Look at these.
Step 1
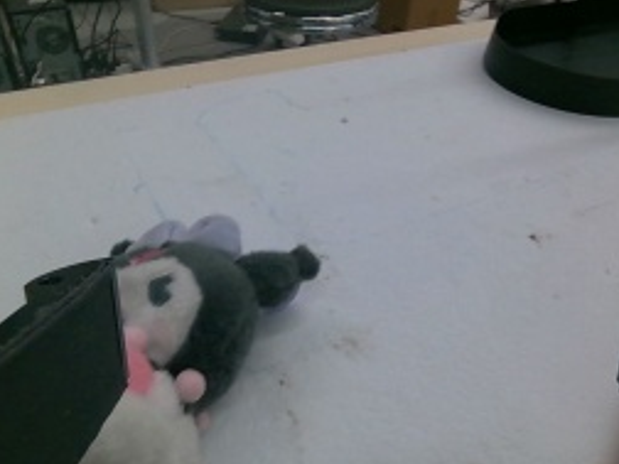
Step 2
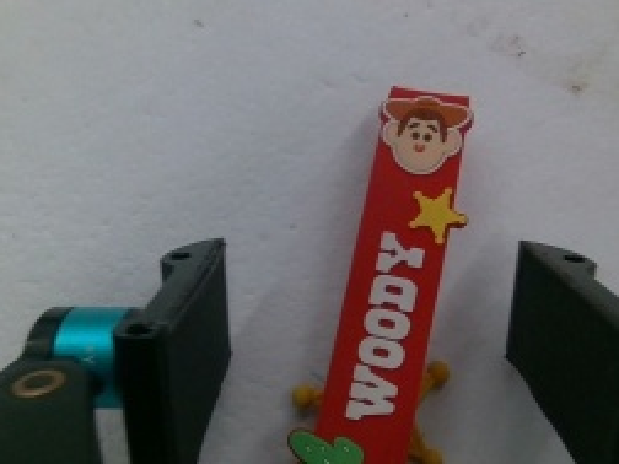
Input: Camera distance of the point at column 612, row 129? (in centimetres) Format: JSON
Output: {"estimate_cm": 11.9}
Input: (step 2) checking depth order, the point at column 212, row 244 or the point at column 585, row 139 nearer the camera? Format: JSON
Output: {"estimate": "point at column 212, row 244"}
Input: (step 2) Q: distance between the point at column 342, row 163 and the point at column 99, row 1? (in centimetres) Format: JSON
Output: {"estimate_cm": 7.2}
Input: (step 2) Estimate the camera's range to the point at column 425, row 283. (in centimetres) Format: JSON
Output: {"estimate_cm": 9.5}
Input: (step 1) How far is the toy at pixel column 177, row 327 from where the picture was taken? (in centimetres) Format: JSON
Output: {"estimate_cm": 16.1}
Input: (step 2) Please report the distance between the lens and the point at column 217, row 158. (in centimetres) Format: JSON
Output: {"estimate_cm": 11.9}
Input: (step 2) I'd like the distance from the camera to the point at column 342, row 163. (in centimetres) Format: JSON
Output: {"estimate_cm": 11.8}
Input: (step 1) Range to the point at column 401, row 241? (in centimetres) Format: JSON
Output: {"estimate_cm": 27.5}
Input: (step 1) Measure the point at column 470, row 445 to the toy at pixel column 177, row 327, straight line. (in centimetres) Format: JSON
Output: {"estimate_cm": 11.2}
